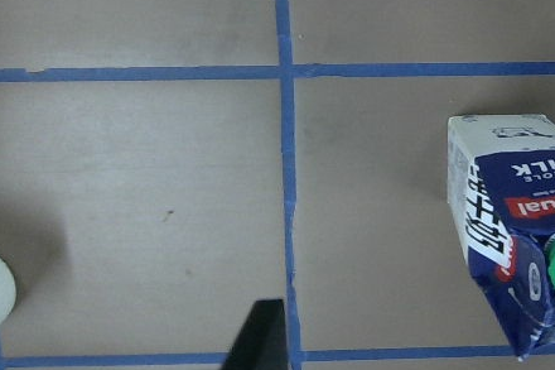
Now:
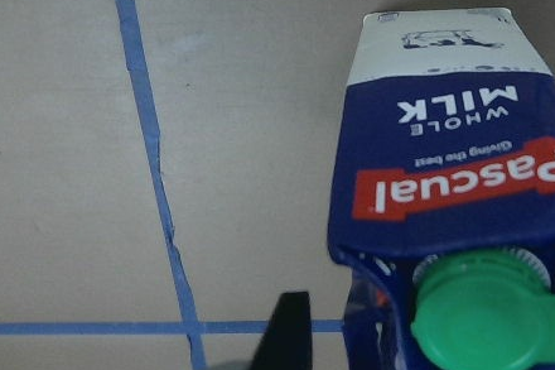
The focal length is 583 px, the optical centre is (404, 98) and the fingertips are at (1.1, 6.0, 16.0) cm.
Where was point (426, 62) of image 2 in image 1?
[518, 144]
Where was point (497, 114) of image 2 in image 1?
out of view
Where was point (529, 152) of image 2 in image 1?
out of view
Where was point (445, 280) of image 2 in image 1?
out of view
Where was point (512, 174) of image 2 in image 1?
out of view
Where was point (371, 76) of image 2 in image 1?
[489, 152]
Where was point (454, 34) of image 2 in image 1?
[524, 129]
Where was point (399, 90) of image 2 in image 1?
[509, 159]
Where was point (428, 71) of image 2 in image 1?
[523, 149]
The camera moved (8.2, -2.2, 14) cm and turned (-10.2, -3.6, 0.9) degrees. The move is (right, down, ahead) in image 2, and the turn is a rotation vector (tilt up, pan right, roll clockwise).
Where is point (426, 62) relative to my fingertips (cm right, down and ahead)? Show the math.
Match in image 1: (518, 144)
Lens distortion: small
Without the rotation = (518, 144) rotated by (10.2, 3.6, -0.9) degrees = (557, 38)
Parallax in x = 557 − 426 = 131 px
Pixels from centre = 557 − 404 = 153 px
Depth = (focal length × move right − pixels from centre × move ahead) / parallax = (583 × 8.2 − 153 × 14) / 131 = (4780.6 − 2142) / 131 = 2638.6 / 131 = 20.1 cm
Right of the camera = (x − centre x) × depth / focal length = (426 − 404) × 20.1 / 583 = 0.8 cm
Down from the camera = (y − centre y) × depth / focal length = (62 − 98) × 20.1 / 583 = -1.2 cm
Offset = (right, down, depth) − fingertips = (0.8, -1.2, 20.1) − (1.1, 6.0, 16.0) = (-0.3, -7.2, 4.1) cm
Between the fingers? no
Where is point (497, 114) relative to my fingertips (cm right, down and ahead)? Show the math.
Match in image 1: out of view, so can't triangulate
Depth by eye ≈ 16.8 cm
Right of the camera = (x − centre x) × depth / focal length = (497 − 404) × 16.8 / 583 = 2.7 cm
Down from the camera = (y − centre y) × depth / focal length = (114 − 98) × 16.8 / 583 = 0.5 cm
Offset = (right, down, depth) − fingertips = (2.7, 0.5, 16.8) − (1.1, 6.0, 16.0) = (1.6, -5.5, 0.8) cm
Between the fingers? no
